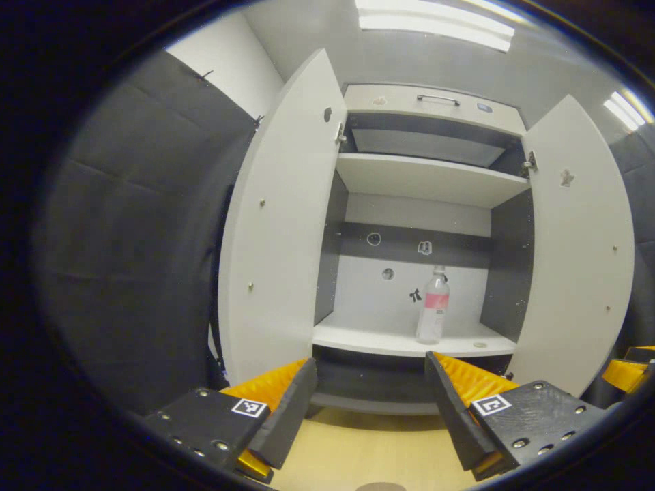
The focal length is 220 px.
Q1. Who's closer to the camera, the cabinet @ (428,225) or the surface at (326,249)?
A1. The surface at (326,249)

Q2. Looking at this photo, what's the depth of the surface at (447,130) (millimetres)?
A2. 425mm

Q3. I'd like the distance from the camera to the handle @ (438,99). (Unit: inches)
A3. 14.8in

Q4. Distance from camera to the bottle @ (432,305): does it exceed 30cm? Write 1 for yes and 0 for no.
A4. 1

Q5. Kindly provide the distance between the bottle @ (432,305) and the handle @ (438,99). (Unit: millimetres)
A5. 566mm

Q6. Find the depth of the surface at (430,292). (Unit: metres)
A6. 0.401m

